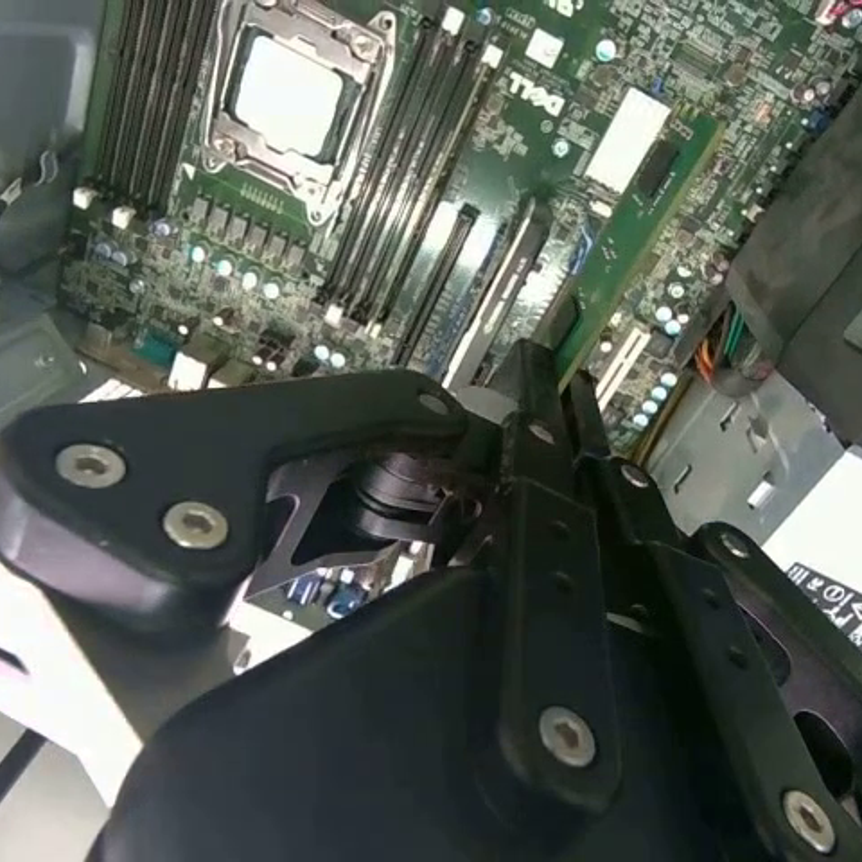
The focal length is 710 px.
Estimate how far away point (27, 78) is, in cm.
29.9
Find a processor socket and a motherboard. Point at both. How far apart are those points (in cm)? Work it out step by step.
Processor socket: at (302, 76), depth ≈ 31.6 cm
Motherboard: at (342, 187), depth ≈ 34.2 cm
Difference across the image ≈ 4.3 cm
Depth difference = 34.2 - 31.6 = 2.6 cm
Distance = sqrt(difference across the image^2 + depth difference^2) = sqrt(4.3^2 + 2.6^2) = 5.0 cm
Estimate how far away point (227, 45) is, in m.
0.315
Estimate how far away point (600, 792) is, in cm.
6.0
